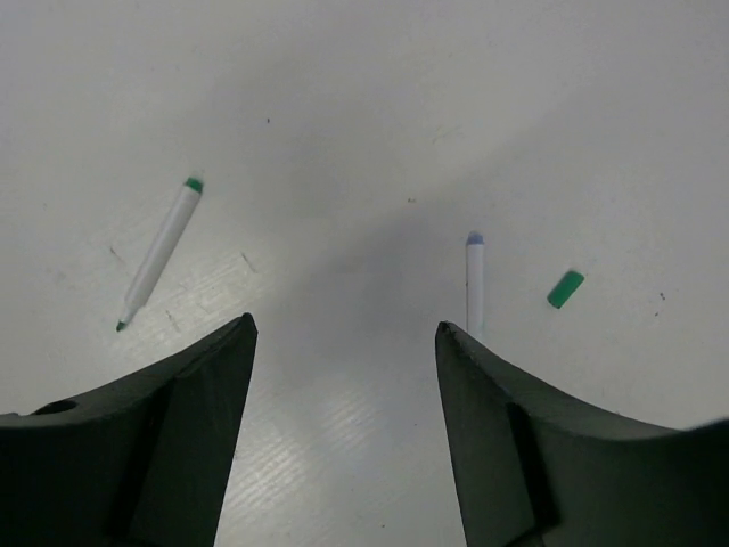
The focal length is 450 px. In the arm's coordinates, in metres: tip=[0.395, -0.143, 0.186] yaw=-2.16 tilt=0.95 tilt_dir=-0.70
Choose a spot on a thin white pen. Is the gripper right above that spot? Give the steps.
Thin white pen: pixel (168, 236)
Going straight down, the gripper lands at: (317, 314)
Error right in the picture ≈ -0.102 m
Error up in the picture ≈ 0.051 m
Picture right, in the arm's axes = (cos(yaw), sin(yaw)) = (cos(-2.16), sin(-2.16)) = (-0.556, -0.831)
Picture up, in the arm's axes = (-sin(yaw), cos(yaw)) = (0.831, -0.556)
Move = error right × picture right + error up × picture up = -0.102 × (-0.556, -0.831) + 0.051 × (0.831, -0.556) = (0.099, 0.056) m
New position = tip + move = (0.395, -0.143) + (0.099, 0.056) = (0.494, -0.087) m
Length of the move = √(0.099² + 0.056²) = 0.114 m
Lined up (within 0.02 m)? 0.114 ≥ 0.02, so no
